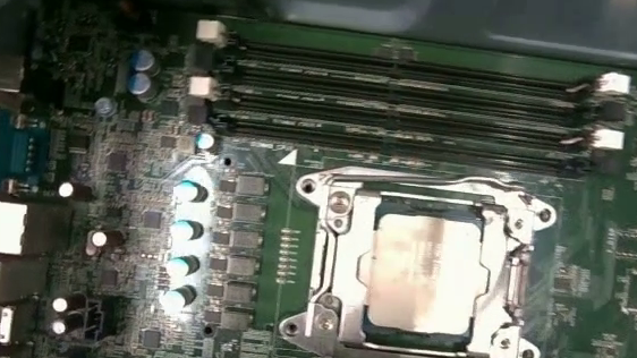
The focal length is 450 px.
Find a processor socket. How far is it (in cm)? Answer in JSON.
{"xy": [422, 256], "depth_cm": 17.0}
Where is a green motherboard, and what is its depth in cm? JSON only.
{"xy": [605, 313], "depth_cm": 18.0}
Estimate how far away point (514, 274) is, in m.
0.173
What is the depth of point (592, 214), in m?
0.180
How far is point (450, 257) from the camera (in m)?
0.170
